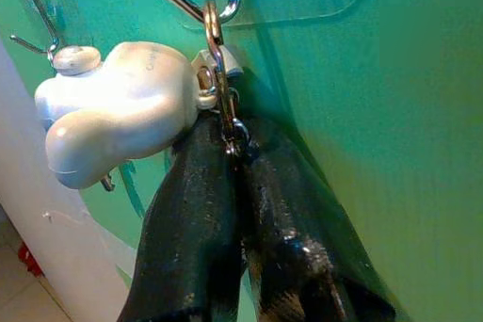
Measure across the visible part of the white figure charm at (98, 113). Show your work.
Actual span ~ 3.8 cm
Opposite edges: (44, 125), (197, 93)
Apparent span = sqrt((197 - 44)**2 + (125 - 93)**2) = 156 px
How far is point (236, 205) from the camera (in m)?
0.07
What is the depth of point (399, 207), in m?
0.09
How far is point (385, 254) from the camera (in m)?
0.10
